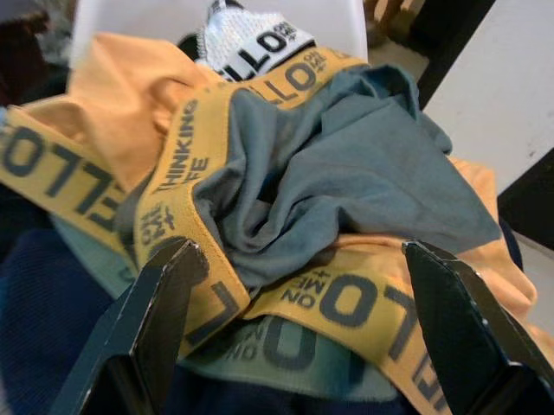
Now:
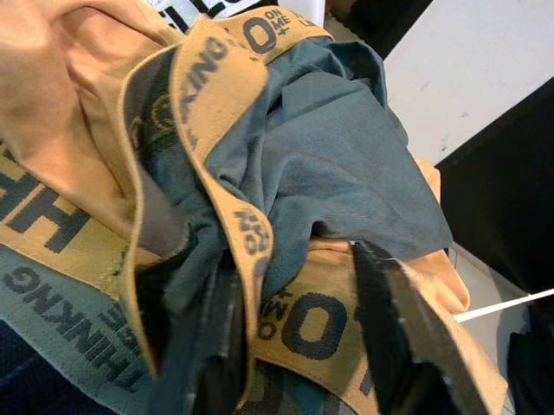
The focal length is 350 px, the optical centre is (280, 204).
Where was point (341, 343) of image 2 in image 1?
[375, 316]
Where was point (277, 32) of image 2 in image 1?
[315, 70]
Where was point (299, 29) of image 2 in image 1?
[336, 63]
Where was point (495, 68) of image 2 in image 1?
out of view
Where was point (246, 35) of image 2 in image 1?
[288, 80]
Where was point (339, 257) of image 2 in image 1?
[376, 248]
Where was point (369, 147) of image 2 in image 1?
[399, 152]
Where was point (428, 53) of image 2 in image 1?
[495, 58]
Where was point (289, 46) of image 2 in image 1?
[328, 79]
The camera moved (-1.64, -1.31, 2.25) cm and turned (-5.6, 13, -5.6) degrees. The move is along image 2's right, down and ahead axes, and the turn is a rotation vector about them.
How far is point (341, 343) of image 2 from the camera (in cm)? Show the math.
In image 1: (375, 316)
Lens distortion: small
With the camera's turn undone = (375, 316) rotated by (5.6, -13, 5.6) degrees = (283, 281)
Disparity in y = 281 − 343 = -62 px
Pixels from centre = 281 − 204 = 77 px
Depth = (focal length × move down − pixels from centre × move ahead) / disparity = (350 × (-1.31) − 77 × 2.25) / (-62) = (-458.5 − 173.25) / (-62) = -631.75 / (-62) = 10.2 cm
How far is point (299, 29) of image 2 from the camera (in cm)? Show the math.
In image 1: (336, 63)
Lens distortion: small
With the camera's turn undone = (336, 63) rotated by (5.6, -13, 5.6) degrees = (272, 26)
Disparity in x = 272 − 299 = -27 px
Pixels from centre = 272 − 280 = -8 px
Depth = (focal length × move right − pixels from centre × move ahead) / disparity = (350 × (-1.64) − (-8) × 2.25) / (-27) = (-574 − (-18)) / (-27) = -556 / (-27) = 20.6 cm
